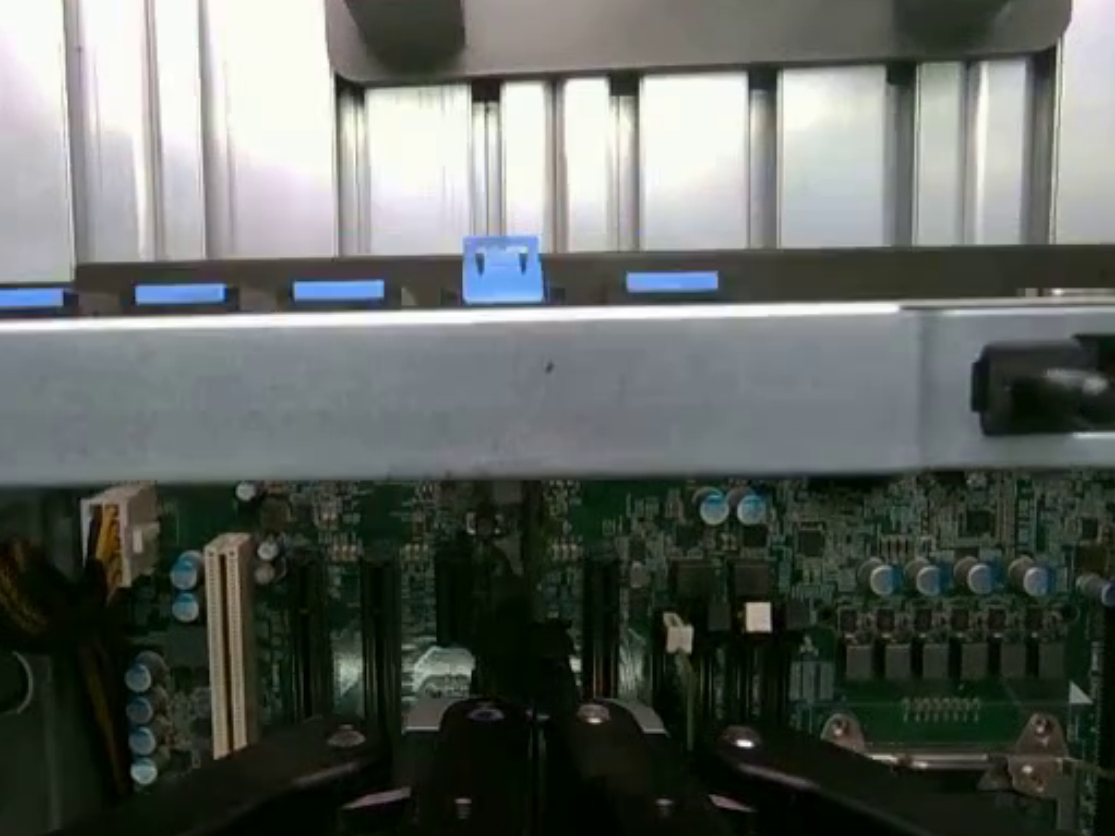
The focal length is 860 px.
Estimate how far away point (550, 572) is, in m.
0.24
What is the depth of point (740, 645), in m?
0.23
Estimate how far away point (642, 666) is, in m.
0.24
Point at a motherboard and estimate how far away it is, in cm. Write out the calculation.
Location: (915, 616)
Opposite edges: (125, 607), (1101, 652)
Apparent size = √((1101 − 125)² + (652 − 607)²) = 977 px
Physical size ≈ 27.5 cm
Distance from the camera = focal length × physical size / apparent size = 860 × 27.5 / 977 = 24.2 cm
